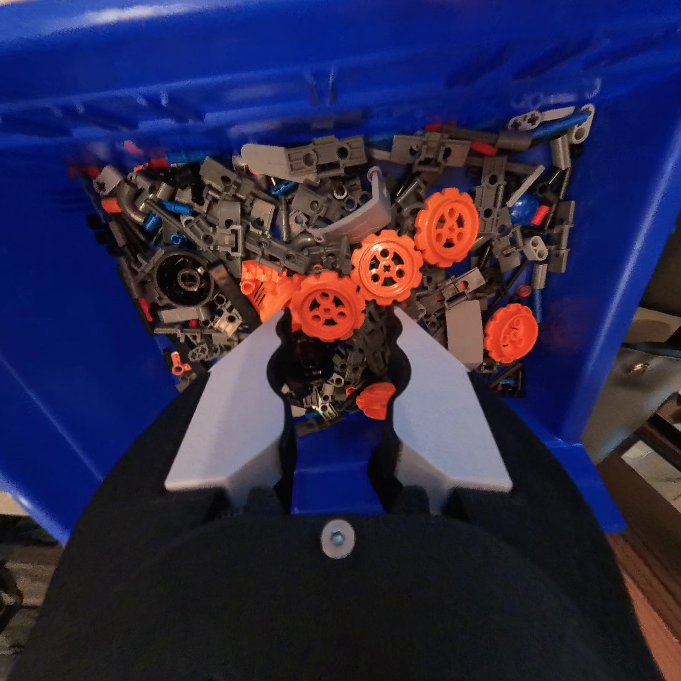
Is it more than 5.6 inches from the camera to the point at (135, 68)? Answer: Nope
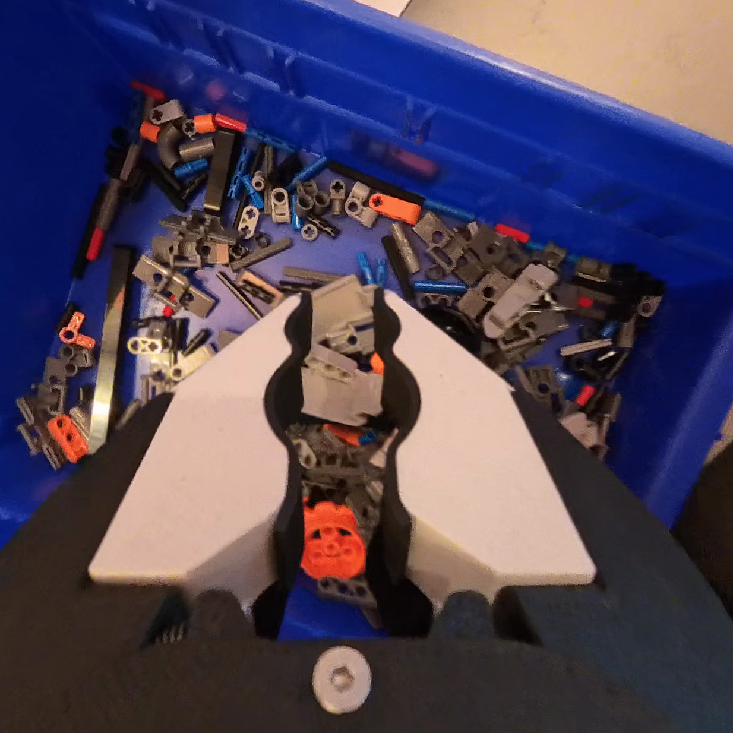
Is it more than 4 inches from the camera to the point at (451, 134)? Answer: Yep
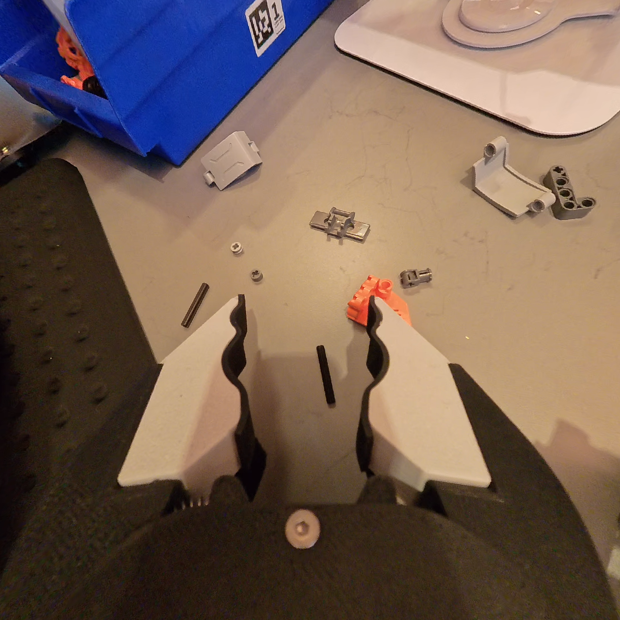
Is it more than 20 inches from the camera to the point at (319, 77)? Answer: Nope
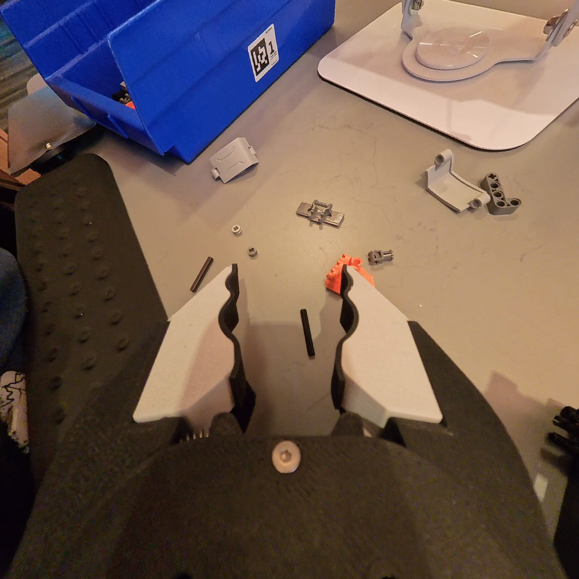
Is it more than 3 inches from the camera to the point at (454, 237)? Answer: Yep
